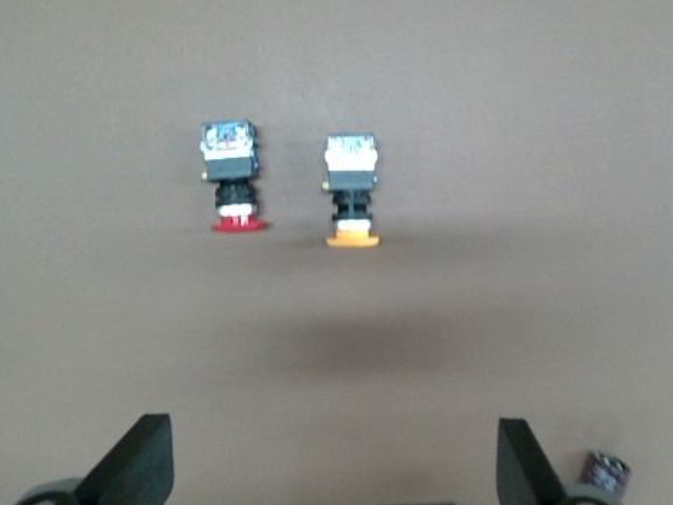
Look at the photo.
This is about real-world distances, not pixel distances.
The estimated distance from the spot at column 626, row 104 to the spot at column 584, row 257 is 12.2 centimetres.
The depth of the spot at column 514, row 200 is 41.8 centimetres.
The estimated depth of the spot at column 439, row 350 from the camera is 43.8 centimetres.
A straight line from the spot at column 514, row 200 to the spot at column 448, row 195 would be 5.1 centimetres long.
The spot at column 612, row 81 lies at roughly 40.2 centimetres from the camera.
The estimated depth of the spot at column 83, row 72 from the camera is 41.6 centimetres.
